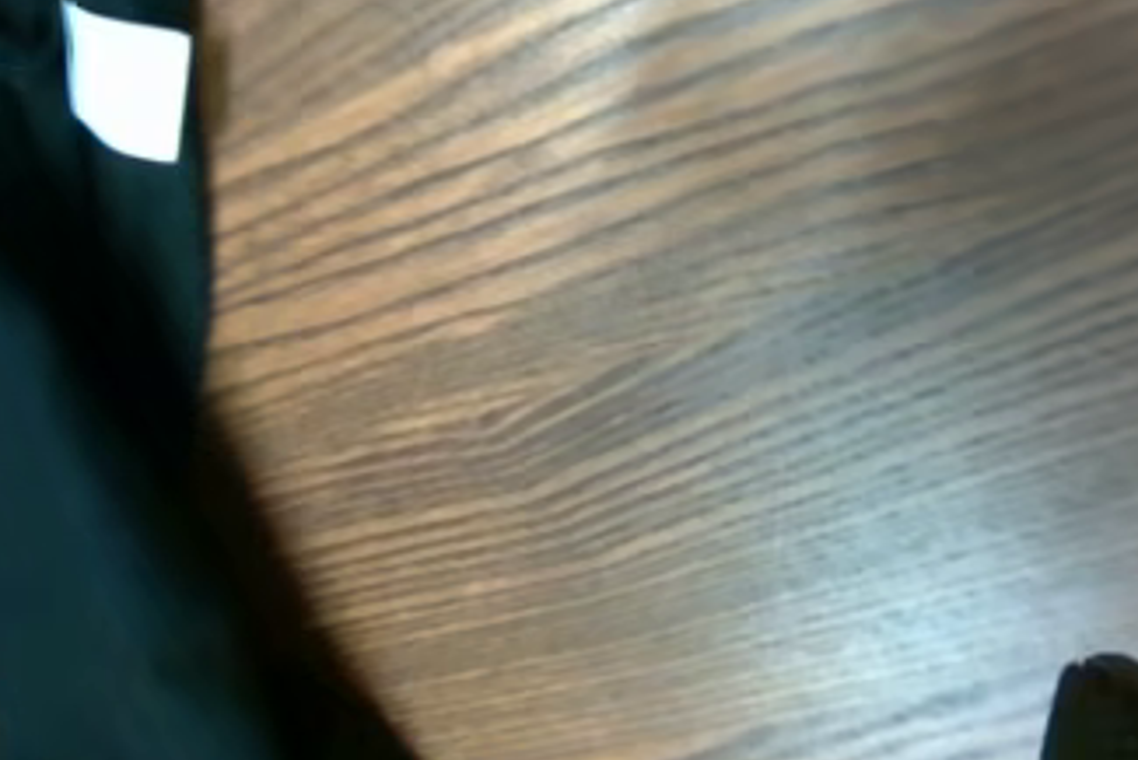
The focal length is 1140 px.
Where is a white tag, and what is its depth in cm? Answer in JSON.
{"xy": [124, 54], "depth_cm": 23.6}
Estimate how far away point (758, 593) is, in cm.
24.2
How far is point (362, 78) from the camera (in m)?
0.229
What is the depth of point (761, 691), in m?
0.250
